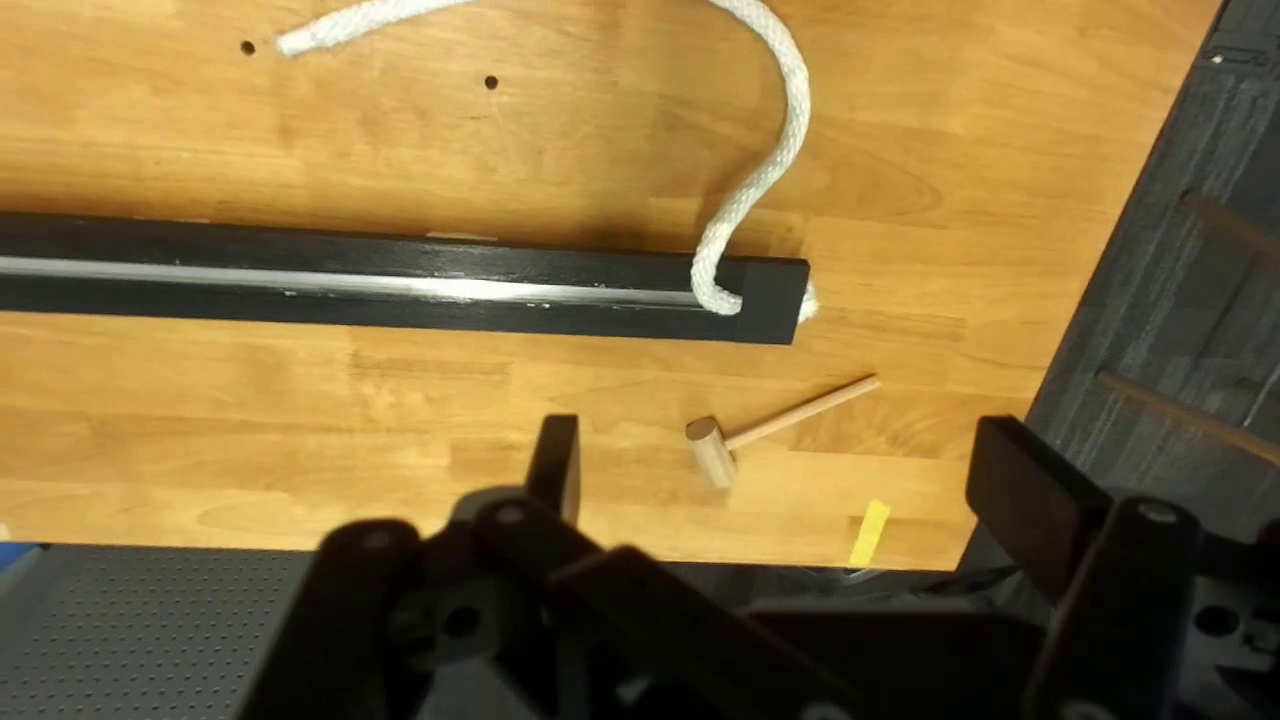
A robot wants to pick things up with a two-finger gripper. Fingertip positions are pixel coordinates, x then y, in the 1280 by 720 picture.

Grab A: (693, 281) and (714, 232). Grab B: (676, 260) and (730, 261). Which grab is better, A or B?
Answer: B

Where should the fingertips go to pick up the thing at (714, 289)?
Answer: [[677, 256], [730, 257]]

